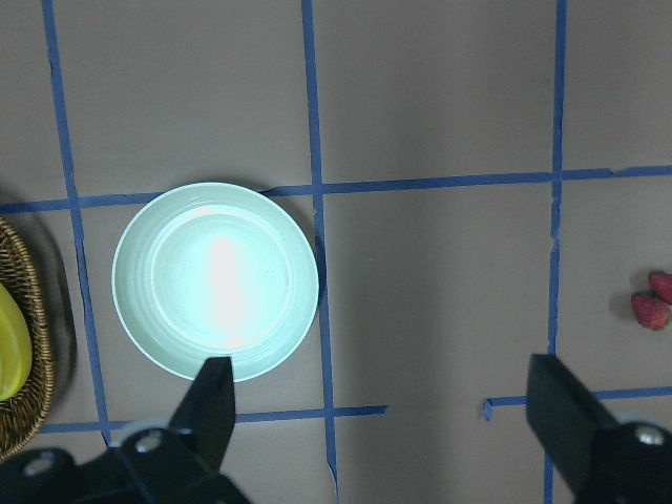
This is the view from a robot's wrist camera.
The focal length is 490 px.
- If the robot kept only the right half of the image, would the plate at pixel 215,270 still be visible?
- No.
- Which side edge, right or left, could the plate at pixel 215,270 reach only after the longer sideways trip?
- Right.
